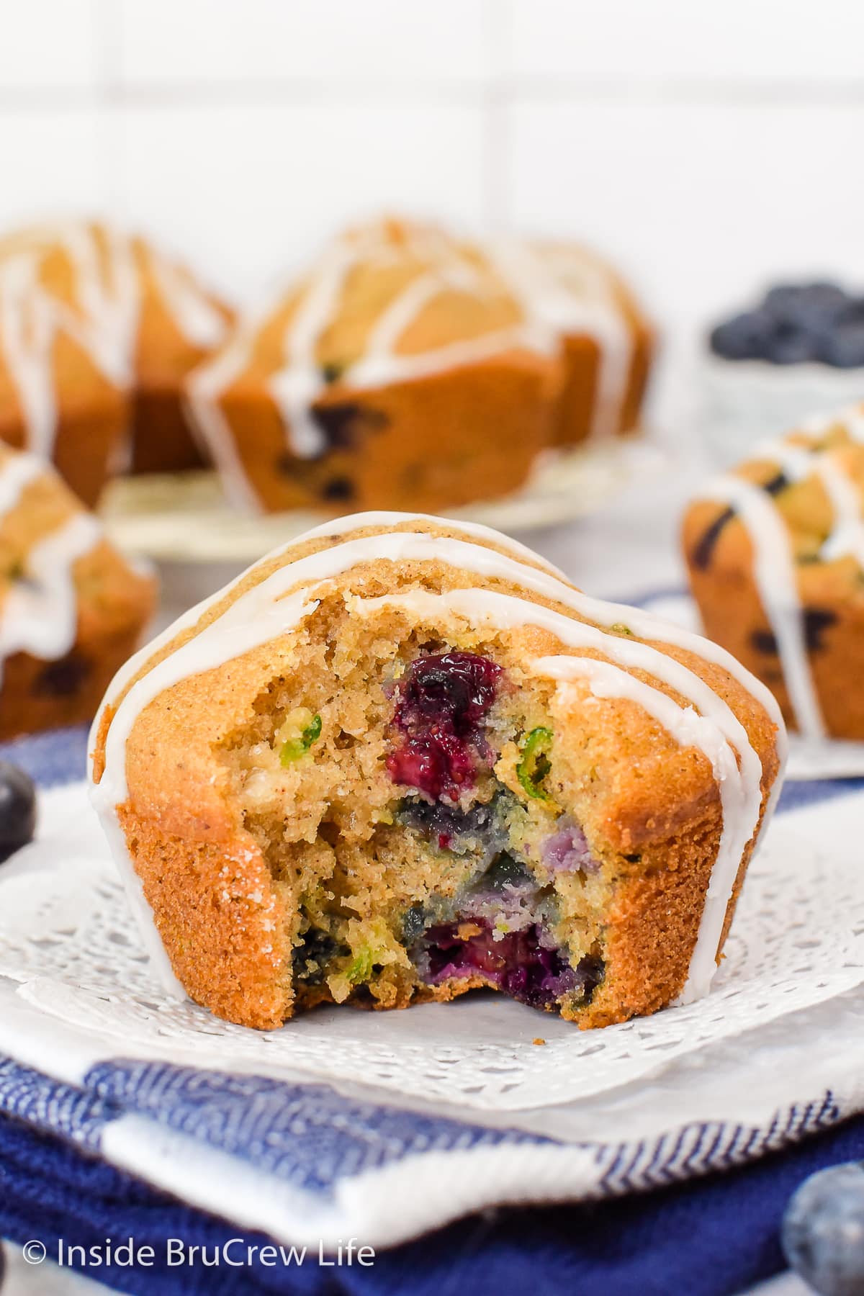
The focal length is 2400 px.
the fresh blueberry near column 806, row 304 measured length = 0.014 m
the blueberry zucchini muffin near column 433, row 783 measured length = 0.075 m
nearer the camera, the fresh blueberry near column 806, row 304 or the blueberry zucchini muffin near column 433, row 783 = The blueberry zucchini muffin
